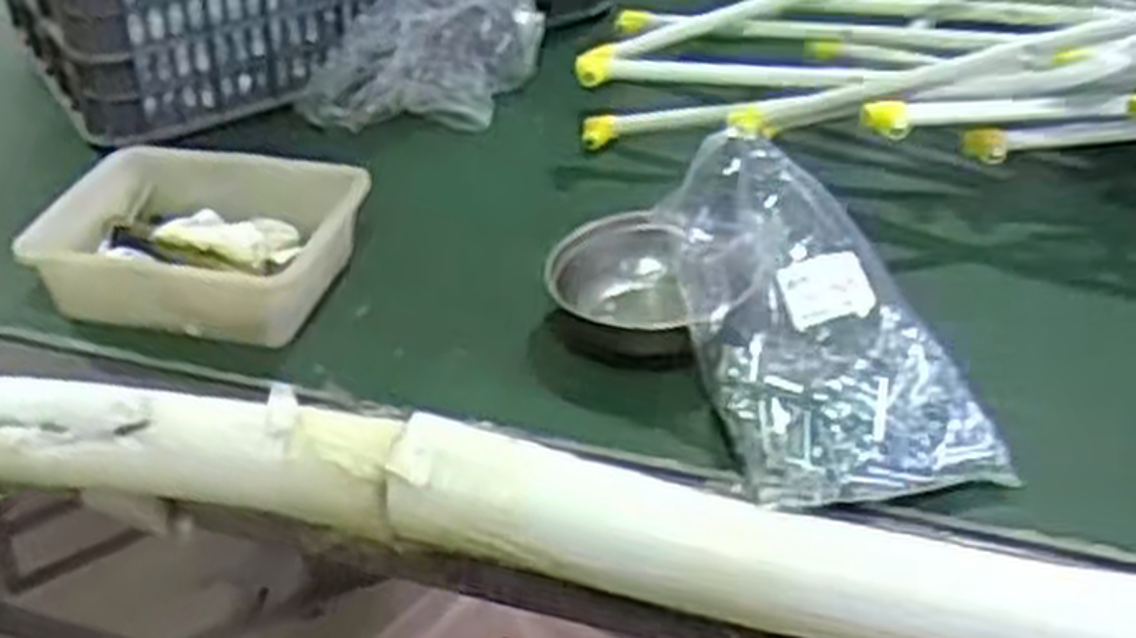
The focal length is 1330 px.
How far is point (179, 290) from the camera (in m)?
1.01
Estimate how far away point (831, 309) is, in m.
0.81
